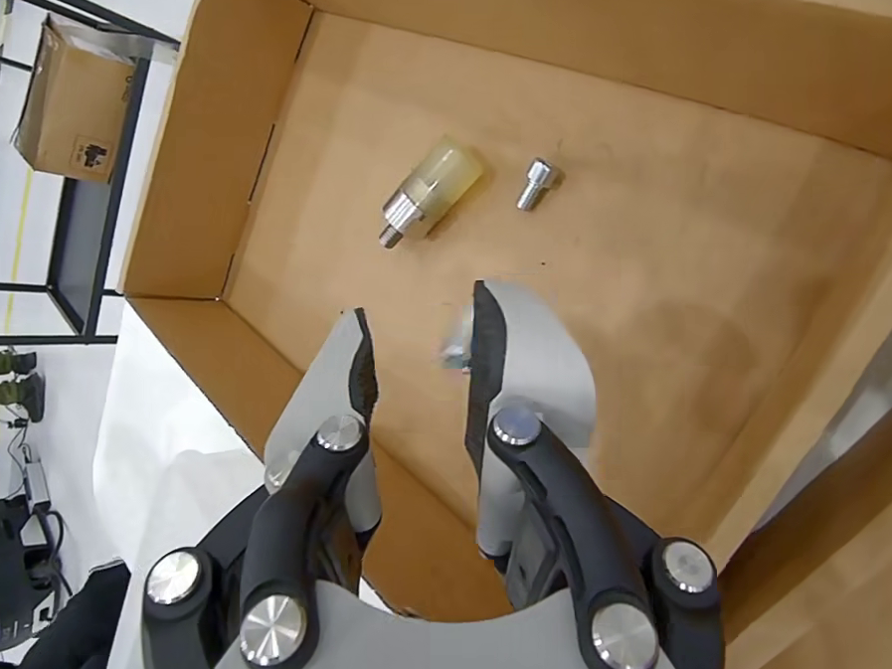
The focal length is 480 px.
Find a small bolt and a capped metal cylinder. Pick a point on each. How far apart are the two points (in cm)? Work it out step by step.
Small bolt: pixel (540, 184), depth: about 20.4 cm
Capped metal cylinder: pixel (433, 188), depth: about 22.6 cm
Offset across the image: about 4.7 cm
Depth offset = 22.6 - 20.4 = 2.2 cm
Distance = sqrt(offset across the image^2 + depth offset^2) = sqrt(4.7^2 + 2.2^2) = 5.2 cm
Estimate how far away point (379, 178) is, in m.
0.261
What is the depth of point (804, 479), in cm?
15.2
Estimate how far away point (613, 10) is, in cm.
15.3
